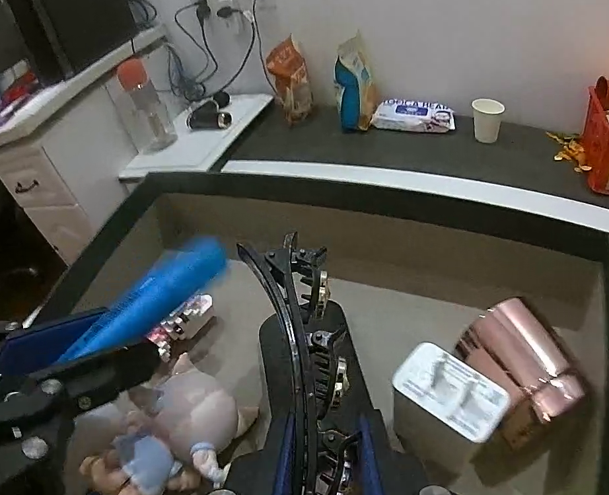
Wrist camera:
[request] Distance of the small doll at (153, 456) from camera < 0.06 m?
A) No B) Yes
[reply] A
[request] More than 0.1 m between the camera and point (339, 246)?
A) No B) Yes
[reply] B
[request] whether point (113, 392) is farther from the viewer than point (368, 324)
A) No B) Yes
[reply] A
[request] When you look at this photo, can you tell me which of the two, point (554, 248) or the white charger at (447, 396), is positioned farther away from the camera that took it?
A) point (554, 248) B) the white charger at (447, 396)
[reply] A
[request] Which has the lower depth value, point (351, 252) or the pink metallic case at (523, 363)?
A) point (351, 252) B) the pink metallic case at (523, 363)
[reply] B
